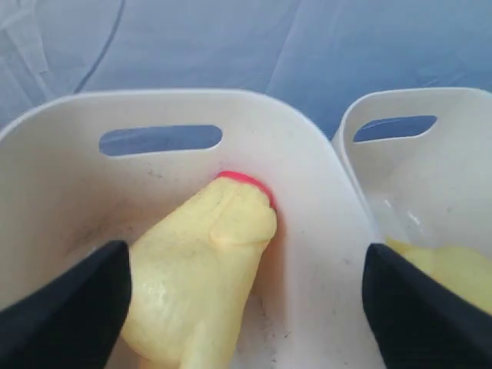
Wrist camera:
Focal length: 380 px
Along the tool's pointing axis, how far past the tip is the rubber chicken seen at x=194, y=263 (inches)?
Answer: 3.3 in.
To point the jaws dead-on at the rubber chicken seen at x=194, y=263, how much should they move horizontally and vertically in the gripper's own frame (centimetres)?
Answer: 3.1 cm left and 5.6 cm down.
